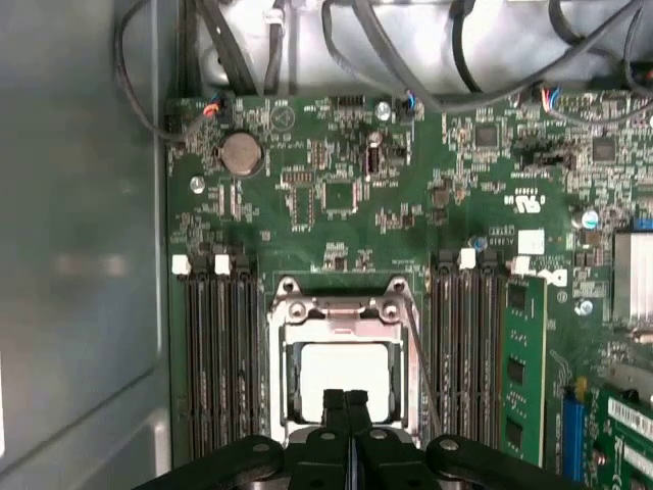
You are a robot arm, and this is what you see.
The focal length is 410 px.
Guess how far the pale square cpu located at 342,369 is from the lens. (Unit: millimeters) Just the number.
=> 199
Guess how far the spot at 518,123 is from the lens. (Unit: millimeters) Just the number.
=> 201
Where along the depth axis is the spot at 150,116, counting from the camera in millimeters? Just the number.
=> 194
